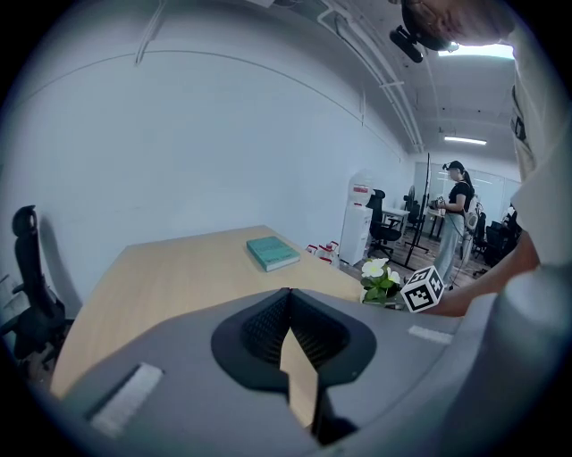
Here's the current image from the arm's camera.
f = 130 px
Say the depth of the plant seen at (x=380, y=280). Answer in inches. Its depth is about 11.4 inches.
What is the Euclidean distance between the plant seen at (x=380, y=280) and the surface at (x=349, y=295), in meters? Roughly 0.133 meters in a straight line.
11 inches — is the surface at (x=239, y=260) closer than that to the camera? no
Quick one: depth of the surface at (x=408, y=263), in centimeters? Its depth is about 176.7 centimeters.
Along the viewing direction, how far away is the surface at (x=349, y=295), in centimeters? Estimated at 38.5 centimeters.
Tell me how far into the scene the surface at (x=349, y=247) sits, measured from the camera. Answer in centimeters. Estimated at 181.9 centimeters.
